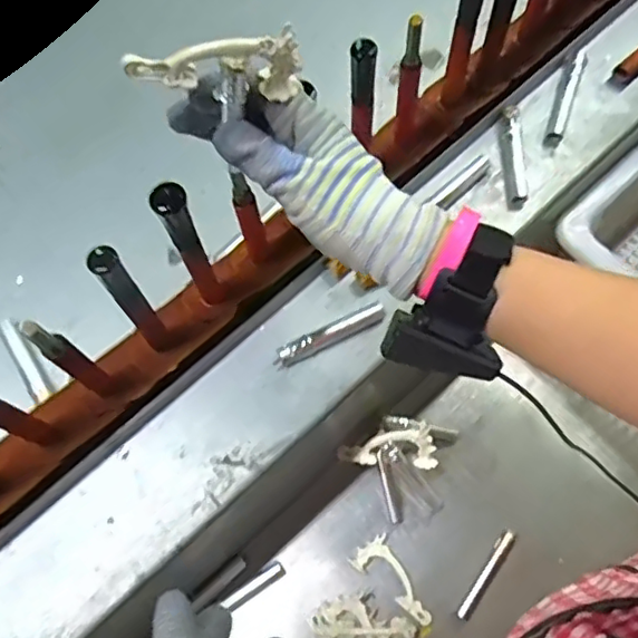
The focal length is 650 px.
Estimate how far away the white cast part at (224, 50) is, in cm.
33.2
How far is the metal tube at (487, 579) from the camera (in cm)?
61.6
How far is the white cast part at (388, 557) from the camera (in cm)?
61.3
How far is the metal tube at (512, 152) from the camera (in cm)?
56.2
